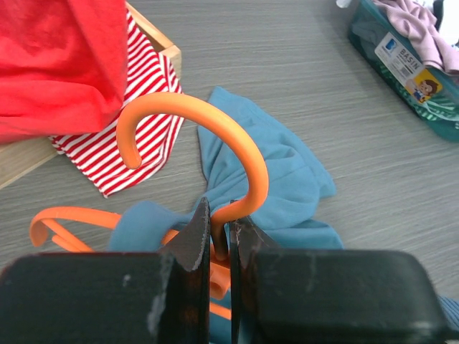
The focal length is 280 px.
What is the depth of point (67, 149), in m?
0.302
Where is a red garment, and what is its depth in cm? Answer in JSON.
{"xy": [64, 46], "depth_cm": 23.1}
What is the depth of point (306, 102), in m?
0.445
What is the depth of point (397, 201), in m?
0.396
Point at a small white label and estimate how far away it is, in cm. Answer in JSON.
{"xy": [405, 67], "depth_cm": 45.6}
